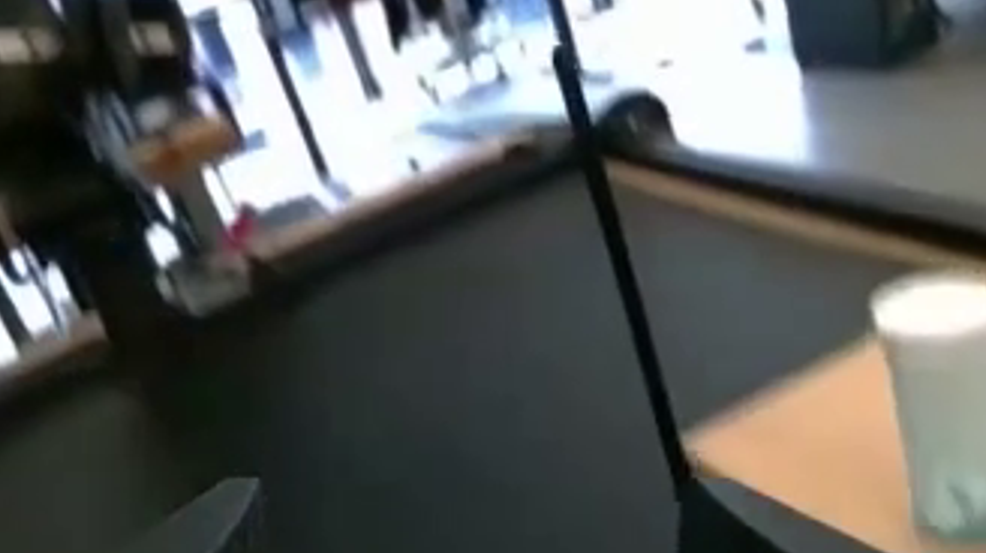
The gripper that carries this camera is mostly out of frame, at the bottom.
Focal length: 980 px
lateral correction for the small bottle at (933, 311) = Right
